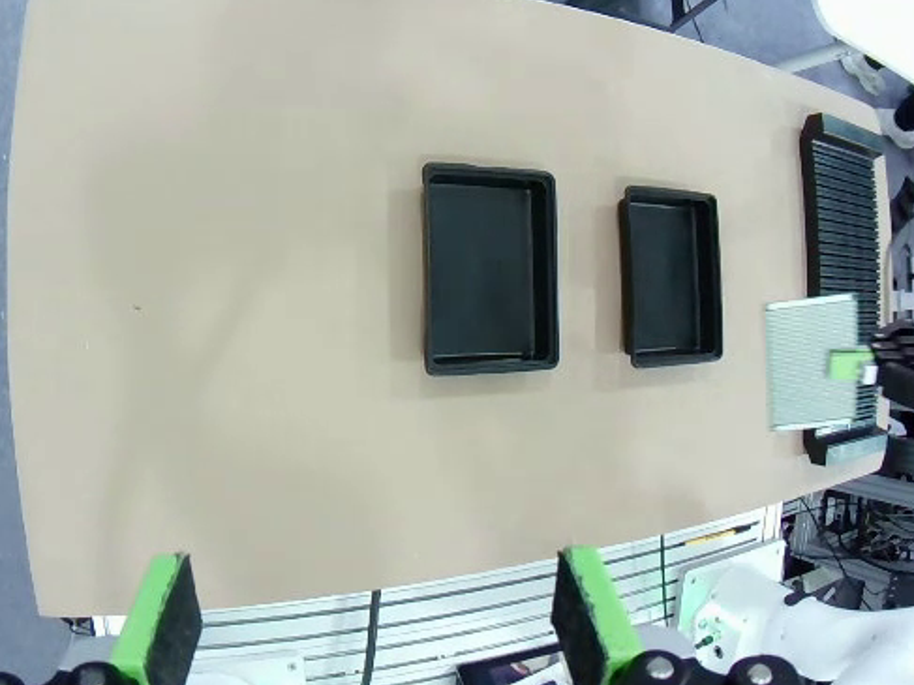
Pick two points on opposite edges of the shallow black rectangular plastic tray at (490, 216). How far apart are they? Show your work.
Physical span ≈ 12.9 cm
Edge pixels: (425, 269), (557, 268)
Apparent span = √((557 − 425)² + (269 − 268)²) = 132 px
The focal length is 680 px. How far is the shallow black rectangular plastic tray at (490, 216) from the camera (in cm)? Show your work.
Depth = focal length × physical span ÷ apparent span = 680 × 12.9 ÷ 132 = 66.5 cm
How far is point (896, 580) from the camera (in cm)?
149.8
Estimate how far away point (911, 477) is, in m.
1.883
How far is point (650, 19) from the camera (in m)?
1.712
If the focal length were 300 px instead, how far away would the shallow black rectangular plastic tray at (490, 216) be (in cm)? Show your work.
Depth = focal length × physical span ÷ apparent span = 300 × 12.9 ÷ 132 = 29.3 cm
